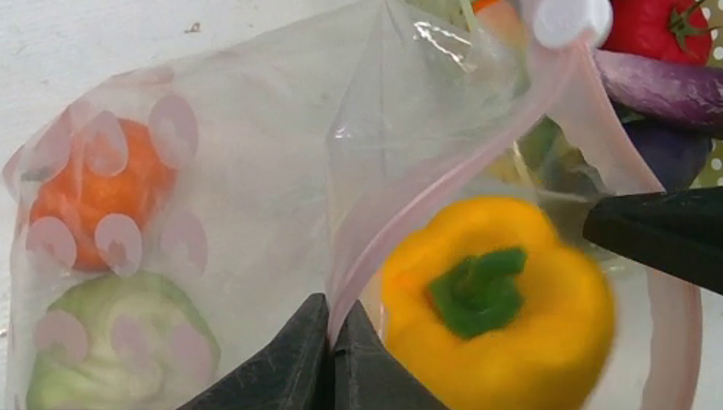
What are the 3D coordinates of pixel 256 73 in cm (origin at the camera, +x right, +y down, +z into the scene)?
(-6.7, -8.4, 41.3)

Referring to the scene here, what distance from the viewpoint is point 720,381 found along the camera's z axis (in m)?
0.47

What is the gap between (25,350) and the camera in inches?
13.54

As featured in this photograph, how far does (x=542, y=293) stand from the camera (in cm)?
17.8

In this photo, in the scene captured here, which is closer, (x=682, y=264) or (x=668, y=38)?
(x=682, y=264)

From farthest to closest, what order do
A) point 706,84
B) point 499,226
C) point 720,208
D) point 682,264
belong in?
1. point 706,84
2. point 499,226
3. point 682,264
4. point 720,208

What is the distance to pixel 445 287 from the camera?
0.607 ft

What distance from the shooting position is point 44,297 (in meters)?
0.34

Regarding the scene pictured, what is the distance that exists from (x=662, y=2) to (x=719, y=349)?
258mm

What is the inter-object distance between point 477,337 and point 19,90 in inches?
12.70

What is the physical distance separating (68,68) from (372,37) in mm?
193

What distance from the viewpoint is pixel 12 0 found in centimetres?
38.1

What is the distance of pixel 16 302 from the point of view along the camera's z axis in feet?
1.15

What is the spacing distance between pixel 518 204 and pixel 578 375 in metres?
0.05

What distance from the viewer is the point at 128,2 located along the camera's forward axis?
400mm

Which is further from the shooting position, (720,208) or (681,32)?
(681,32)

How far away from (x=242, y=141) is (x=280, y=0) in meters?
0.10

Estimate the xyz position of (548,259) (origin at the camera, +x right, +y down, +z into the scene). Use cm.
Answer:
(5.4, 1.6, 18.3)

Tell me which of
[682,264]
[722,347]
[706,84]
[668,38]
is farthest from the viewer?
[722,347]

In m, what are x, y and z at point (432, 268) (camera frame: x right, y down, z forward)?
(0.021, 0.019, 0.190)

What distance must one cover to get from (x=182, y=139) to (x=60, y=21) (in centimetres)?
10.3

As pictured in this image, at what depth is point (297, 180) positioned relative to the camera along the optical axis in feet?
1.33

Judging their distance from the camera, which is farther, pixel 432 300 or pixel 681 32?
pixel 681 32
